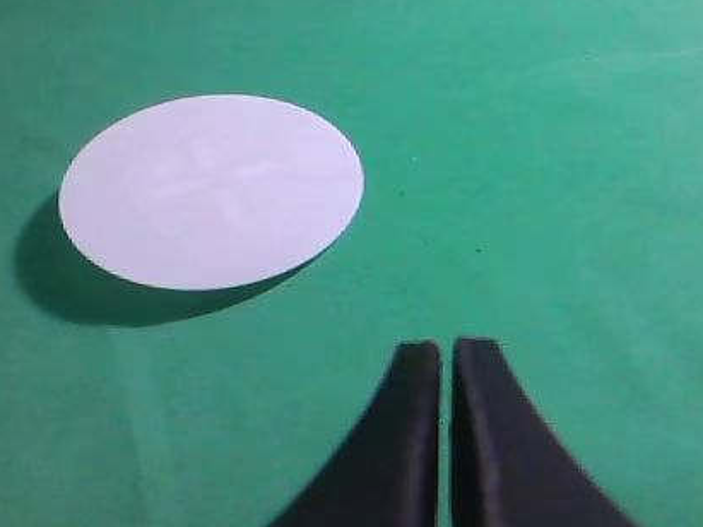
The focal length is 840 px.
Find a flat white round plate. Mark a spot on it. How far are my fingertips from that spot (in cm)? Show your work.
Where the fingertips would meet: pixel (450, 404), depth: about 12.0 cm
Flat white round plate: pixel (214, 187), depth: about 34.5 cm
Ahead = object depth - fingertip depth = 34.5 - 12.0 = 22.5 cm
Right of the fingertips: about -9.2 cm
Down from the fingertips: about -3.0 cm
Straight-line distance = sqrt(ahead^2 + right^2 + down^2) = sqrt(22.5^2 + (-9.2)^2 + (-3.0)^2) = 24.5 cm
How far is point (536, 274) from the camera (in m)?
0.30
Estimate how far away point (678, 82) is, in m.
0.39
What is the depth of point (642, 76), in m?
0.40
